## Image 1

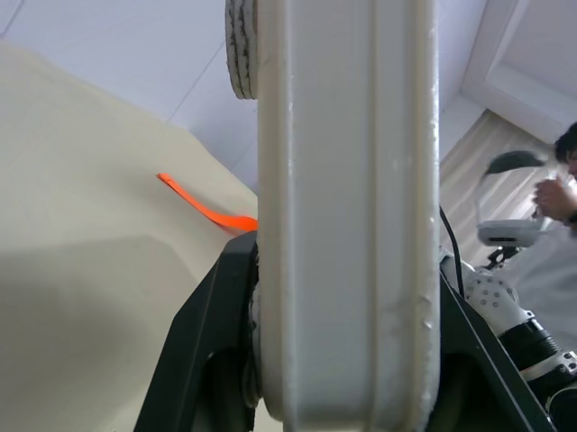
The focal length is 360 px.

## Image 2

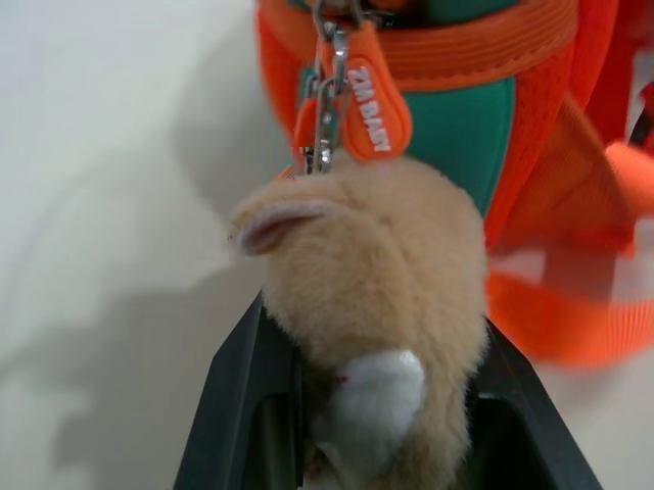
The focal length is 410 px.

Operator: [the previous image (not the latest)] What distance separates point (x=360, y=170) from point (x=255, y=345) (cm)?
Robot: 3.5
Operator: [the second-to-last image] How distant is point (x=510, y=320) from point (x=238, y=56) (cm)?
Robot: 36.4
